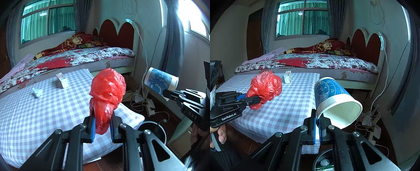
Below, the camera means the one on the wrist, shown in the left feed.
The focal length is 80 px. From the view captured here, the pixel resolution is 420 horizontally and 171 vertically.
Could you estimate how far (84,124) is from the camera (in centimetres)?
8.0

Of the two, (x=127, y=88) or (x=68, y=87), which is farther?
(x=127, y=88)

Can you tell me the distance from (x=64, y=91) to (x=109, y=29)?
1.37m

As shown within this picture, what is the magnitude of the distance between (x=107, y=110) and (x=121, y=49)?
91.3cm

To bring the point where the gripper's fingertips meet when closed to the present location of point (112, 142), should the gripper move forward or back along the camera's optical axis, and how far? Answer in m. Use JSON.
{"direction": "forward", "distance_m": 0.060}

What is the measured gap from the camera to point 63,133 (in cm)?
6.8

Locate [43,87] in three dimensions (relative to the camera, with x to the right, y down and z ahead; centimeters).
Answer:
(-36.1, -1.2, 39.9)

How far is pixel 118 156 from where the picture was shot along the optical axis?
1.448 feet

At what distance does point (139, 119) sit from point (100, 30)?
5.835 ft

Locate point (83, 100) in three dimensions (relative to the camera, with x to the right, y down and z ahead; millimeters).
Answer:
(-77, 42, 320)

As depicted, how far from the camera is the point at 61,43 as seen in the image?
4.547 ft

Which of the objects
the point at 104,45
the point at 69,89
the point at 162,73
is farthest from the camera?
the point at 104,45

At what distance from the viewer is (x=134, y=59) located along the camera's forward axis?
0.94 meters

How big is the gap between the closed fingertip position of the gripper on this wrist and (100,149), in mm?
134

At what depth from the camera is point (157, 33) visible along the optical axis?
563 mm

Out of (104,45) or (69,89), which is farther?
(104,45)

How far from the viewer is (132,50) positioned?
35.30 inches

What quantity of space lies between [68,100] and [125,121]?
236mm

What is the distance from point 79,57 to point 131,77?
0.72 metres

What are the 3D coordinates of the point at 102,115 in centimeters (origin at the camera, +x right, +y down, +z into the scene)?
(0.0, 3.0, 9.3)

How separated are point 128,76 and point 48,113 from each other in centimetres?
107.5

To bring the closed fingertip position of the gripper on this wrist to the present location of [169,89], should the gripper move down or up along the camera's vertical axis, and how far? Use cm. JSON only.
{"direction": "up", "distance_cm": 3.6}

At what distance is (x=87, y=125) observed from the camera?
0.08 meters

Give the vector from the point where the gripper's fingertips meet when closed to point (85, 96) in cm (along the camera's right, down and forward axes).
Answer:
(-7.2, -0.7, 20.8)

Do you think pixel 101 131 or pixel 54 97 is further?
pixel 54 97

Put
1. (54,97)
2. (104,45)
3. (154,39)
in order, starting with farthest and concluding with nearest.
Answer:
(104,45), (154,39), (54,97)

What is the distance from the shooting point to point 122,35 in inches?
38.12
